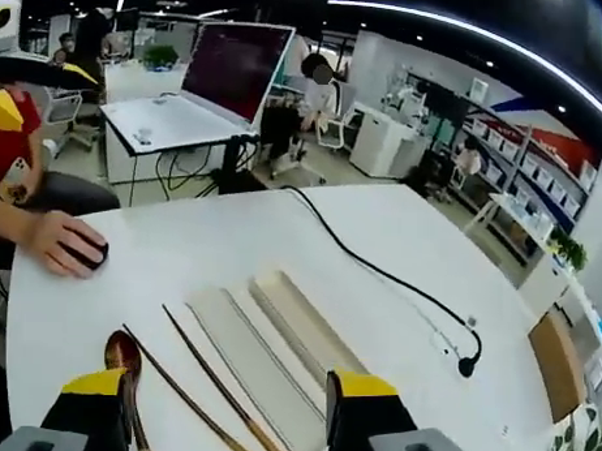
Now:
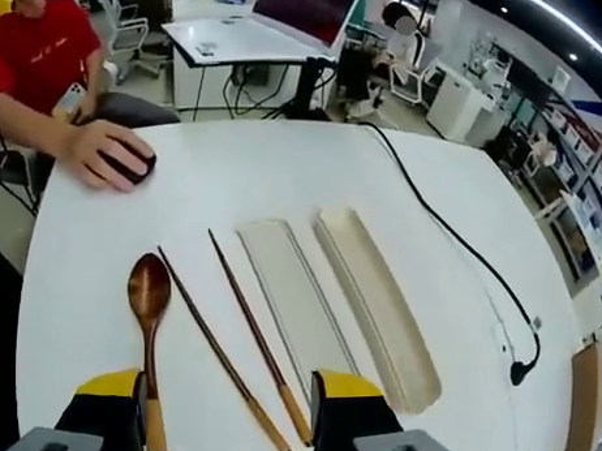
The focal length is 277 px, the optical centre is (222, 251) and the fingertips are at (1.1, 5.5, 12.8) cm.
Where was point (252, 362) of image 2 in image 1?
[220, 407]
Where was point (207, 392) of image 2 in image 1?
[188, 437]
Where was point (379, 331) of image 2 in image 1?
[322, 366]
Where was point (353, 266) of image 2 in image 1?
[288, 317]
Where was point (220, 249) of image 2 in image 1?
[175, 319]
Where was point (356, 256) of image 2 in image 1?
[289, 308]
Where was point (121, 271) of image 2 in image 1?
[95, 348]
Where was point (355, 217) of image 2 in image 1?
[283, 276]
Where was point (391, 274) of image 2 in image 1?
[322, 317]
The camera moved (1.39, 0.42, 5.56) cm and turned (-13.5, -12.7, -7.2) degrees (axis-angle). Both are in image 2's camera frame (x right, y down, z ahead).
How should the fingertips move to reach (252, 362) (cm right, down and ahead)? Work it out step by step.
In image 1: (220, 407)
Lens distortion: too large to triangulate
Depth by eye ≈ 22.1 cm
Right of the camera ≈ 2.5 cm
Down from the camera ≈ 9.4 cm
From the fingertips = (right, down, depth) − fingertips = (2.5, 9.4, 22.1) − (1.1, 5.5, 12.8) = (1.4, 3.9, 9.3) cm
Would the fingertips close on that exact spot? no
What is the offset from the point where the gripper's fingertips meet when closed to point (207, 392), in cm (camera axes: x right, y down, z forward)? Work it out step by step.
In image 1: (188, 437)
Lens distortion: too large to triangulate
Depth by eye ≈ 20.5 cm
Right of the camera ≈ -1.2 cm
Down from the camera ≈ 11.6 cm
From the fingertips = (right, down, depth) − fingertips = (-1.2, 11.6, 20.5) − (1.1, 5.5, 12.8) = (-2.3, 6.1, 7.7) cm
Would the fingertips close on that exact spot? no
